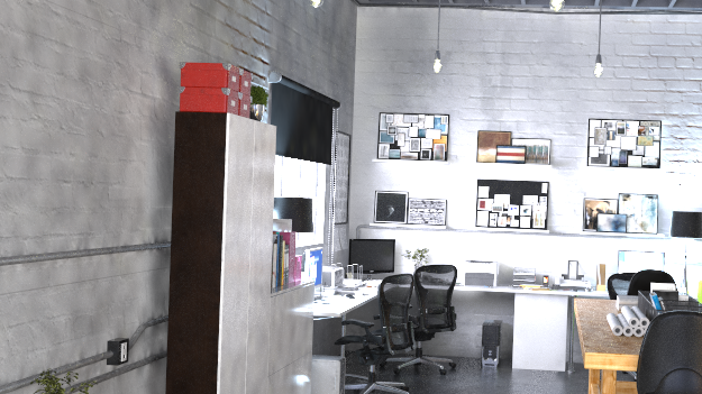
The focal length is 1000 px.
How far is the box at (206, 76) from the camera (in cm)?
529.8
